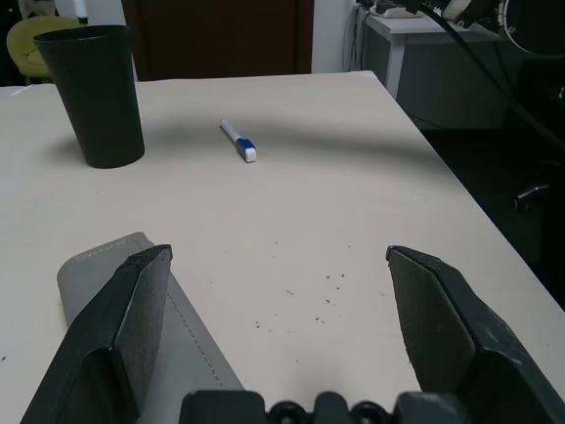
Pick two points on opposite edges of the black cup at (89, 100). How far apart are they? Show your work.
Actual span: about 15.0 cm
Opposite edges: (81, 27), (98, 167)
Apparent span = sqrt((98 - 81)^2 + (167 - 27)^2) = 141 px
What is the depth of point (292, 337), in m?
0.208
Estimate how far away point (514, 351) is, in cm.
7.5
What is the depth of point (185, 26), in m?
1.694
